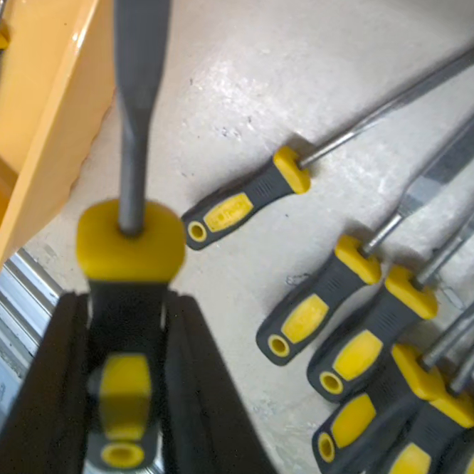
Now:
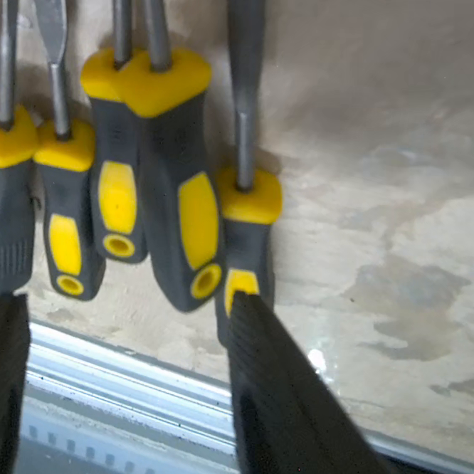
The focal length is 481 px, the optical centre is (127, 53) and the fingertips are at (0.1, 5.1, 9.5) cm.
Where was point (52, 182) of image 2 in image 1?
[429, 421]
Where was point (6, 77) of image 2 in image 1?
[450, 340]
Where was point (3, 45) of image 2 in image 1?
[463, 323]
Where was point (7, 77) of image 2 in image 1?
[450, 341]
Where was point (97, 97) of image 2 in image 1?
out of view
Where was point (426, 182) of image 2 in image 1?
out of view
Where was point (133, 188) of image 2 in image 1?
out of view
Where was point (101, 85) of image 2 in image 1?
out of view
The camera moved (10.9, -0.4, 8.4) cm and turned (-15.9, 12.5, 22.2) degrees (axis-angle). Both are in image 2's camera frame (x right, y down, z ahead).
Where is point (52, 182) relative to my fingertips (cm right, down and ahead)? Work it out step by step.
In image 1: (429, 421)
Lens distortion: small
With the camera's turn undone = (429, 421) rotated by (15.9, -12.5, -22.2) degrees = (341, 131)
Parallax in x = 341 - 52 = 289 px
Pixels from centre = 341 - 127 = 214 px
Depth = (focal length * move right - pixels from centre * move ahead) / parallax = (481 * 10.9 - 214 * 8.4) / 289 = (5242.9 - 1797.6) / 289 = 3445.3 / 289 = 11.9 cm
Right of the camera: about -1.9 cm
Down from the camera: about 3.0 cm
From the fingertips = (right, down, depth) - fingertips = (-1.9, 3.0, 11.9) - (0.1, 5.1, 9.5) = (-2.0, -2.1, 2.4) cm
Is that point where the fingertips would close? no
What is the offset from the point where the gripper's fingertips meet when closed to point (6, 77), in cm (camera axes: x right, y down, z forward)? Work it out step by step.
In image 1: (450, 340)
Lens distortion: small
With the camera's turn undone = (450, 340) rotated by (15.9, -12.5, -22.2) degrees = (342, 68)
Parallax in x = 342 - 6 = 336 px
Pixels from centre = 342 - 127 = 215 px
Depth = (focal length * move right - pixels from centre * move ahead) / parallax = (481 * 10.9 - 215 * 8.4) / 336 = (5242.9 - 1806) / 336 = 3436.9 / 336 = 10.2 cm
Right of the camera = (x - centre x) * depth / focal length = (6 - 127) * 10.2 / 481 = -2.6 cm
Down from the camera = (y - centre y) * depth / focal length = (77 - 53) * 10.2 / 481 = 0.5 cm
From the fingertips = (right, down, depth) - fingertips = (-2.6, 0.5, 10.2) - (0.1, 5.1, 9.5) = (-2.7, -4.6, 0.7) cm
Is that point where the fingertips would close? no
